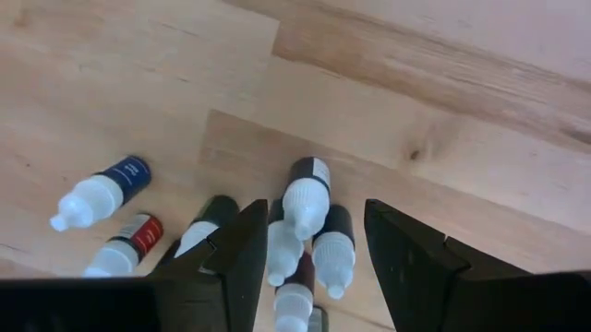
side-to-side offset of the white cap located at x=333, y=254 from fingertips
5 mm to the right
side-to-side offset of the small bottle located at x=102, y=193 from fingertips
87 mm to the left
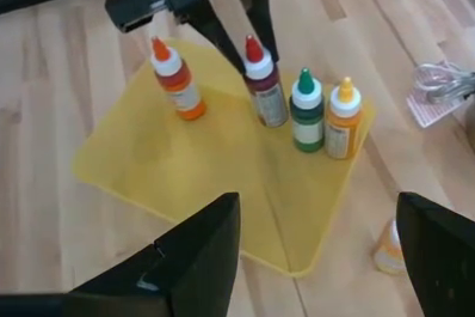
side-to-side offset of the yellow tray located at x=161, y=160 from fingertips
157 mm to the left
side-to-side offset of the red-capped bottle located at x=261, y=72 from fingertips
36 mm to the left
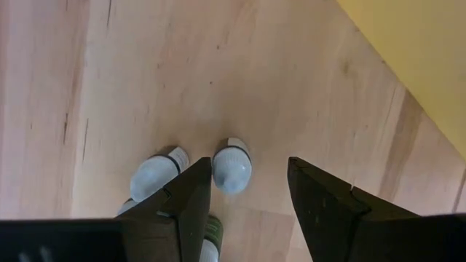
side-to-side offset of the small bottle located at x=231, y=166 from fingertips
10 mm to the left
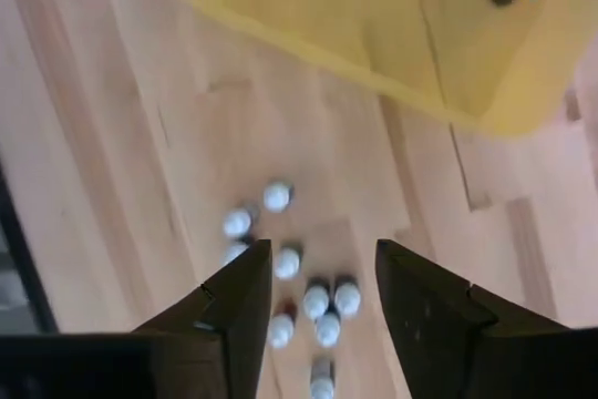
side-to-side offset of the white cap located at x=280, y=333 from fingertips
22 mm to the left
